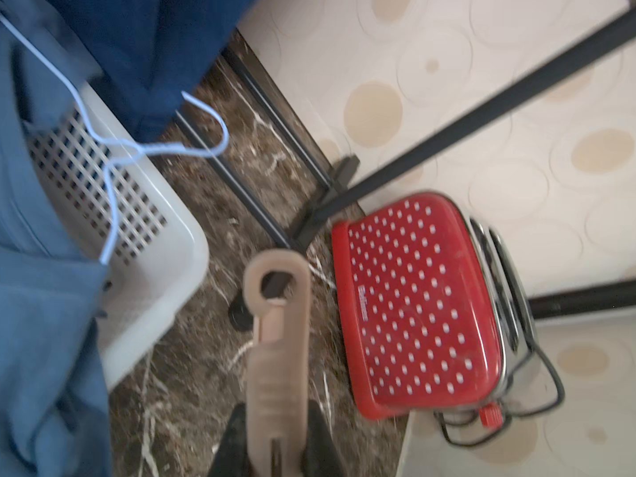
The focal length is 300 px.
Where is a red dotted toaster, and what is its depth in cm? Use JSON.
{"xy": [435, 315], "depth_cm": 33.9}
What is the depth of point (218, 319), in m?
0.335
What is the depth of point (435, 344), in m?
0.334
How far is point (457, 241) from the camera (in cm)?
33.9
